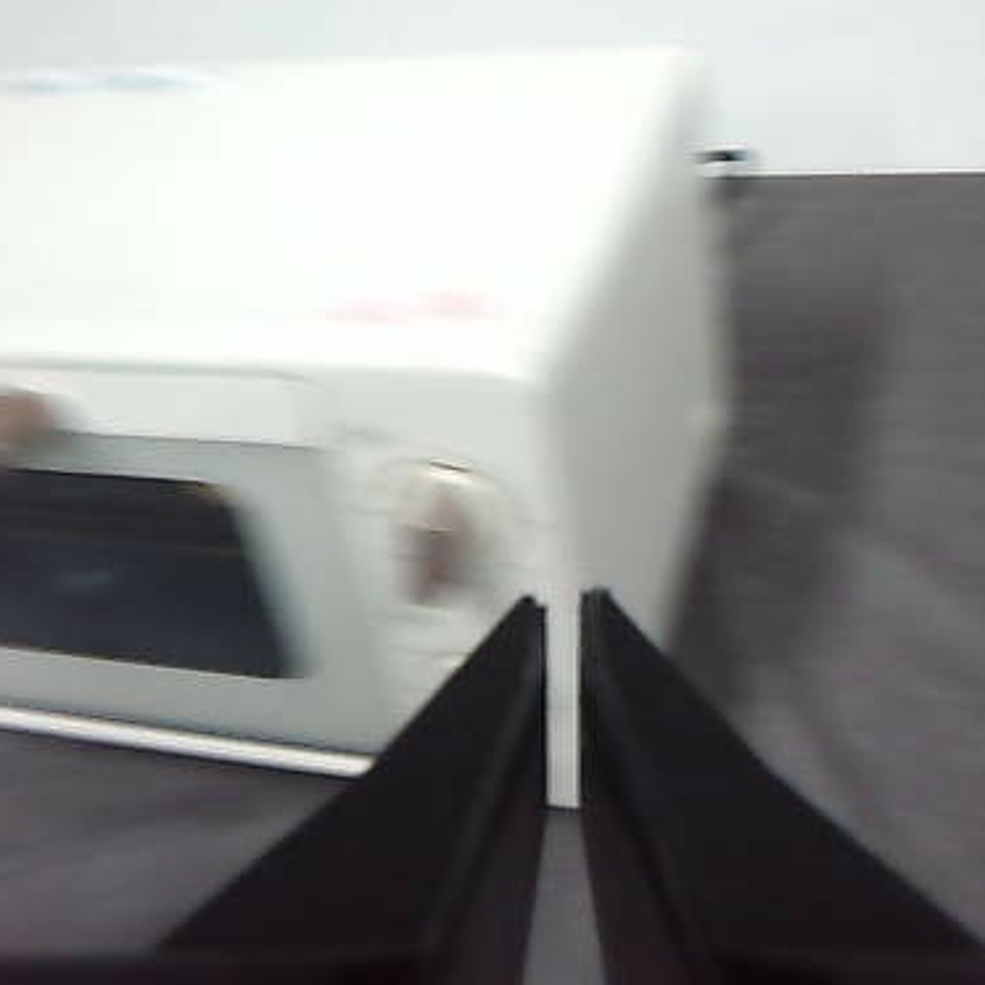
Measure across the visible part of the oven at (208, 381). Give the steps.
True size ≈ 26.5 cm
Edges: (208, 67), (208, 753)
Size in pixels = 753 − 67 = 686 px
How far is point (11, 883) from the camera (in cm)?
42.3
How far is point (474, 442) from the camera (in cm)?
29.8
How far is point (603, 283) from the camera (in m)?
0.327
